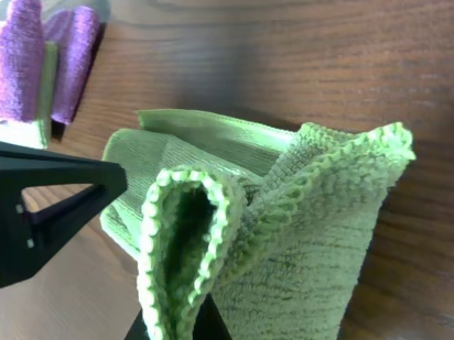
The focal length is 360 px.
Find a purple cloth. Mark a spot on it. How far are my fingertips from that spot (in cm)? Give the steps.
Where the fingertips would meet: pixel (175, 312), depth ≈ 9.5 cm
Purple cloth: pixel (4, 62), depth ≈ 34.7 cm
Forward = object depth - fingertip depth = 34.7 - 9.5 = 25.2 cm
Right of the fingertips ≈ -16.7 cm
Down from the fingertips ≈ -15.1 cm
Straight-line distance = √(forward² + right² + down²) = √(25.2² + (-16.7)² + (-15.1)²) = 33.8 cm
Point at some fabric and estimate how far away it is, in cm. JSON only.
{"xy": [17, 132], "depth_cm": 40.9}
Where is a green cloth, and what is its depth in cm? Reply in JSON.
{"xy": [222, 236], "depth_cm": 7.3}
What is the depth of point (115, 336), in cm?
27.8
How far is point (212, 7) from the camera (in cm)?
26.9
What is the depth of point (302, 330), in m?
0.137
